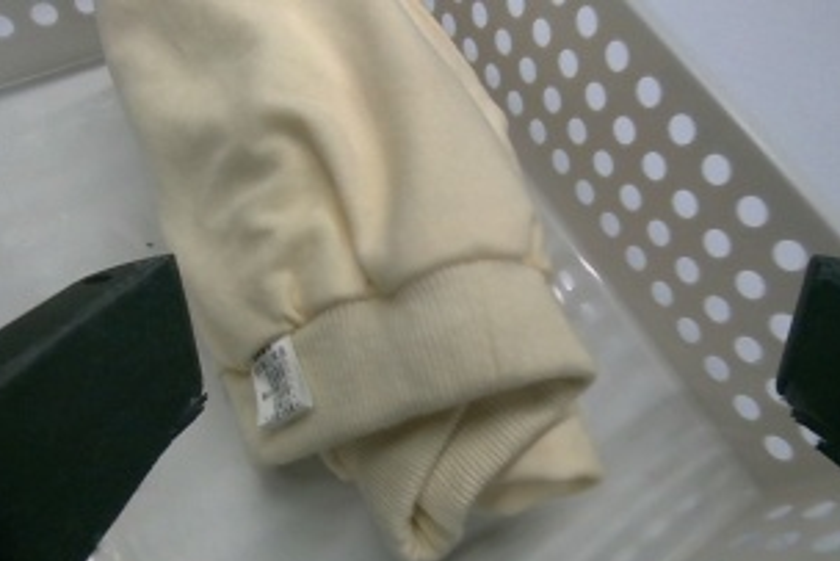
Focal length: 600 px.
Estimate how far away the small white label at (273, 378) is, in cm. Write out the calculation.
Real size ≈ 1.9 cm
Endpoints: (264, 350), (289, 423)
Size in the image = sqrt((289 - 264)^2 + (423 - 350)^2) = 77 px
Depth = focal length * real size / size in the image = 600 * 1.9 / 77 = 14.8 cm
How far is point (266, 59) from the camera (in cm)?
14.8
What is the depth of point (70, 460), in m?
0.065
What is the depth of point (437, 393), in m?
0.127
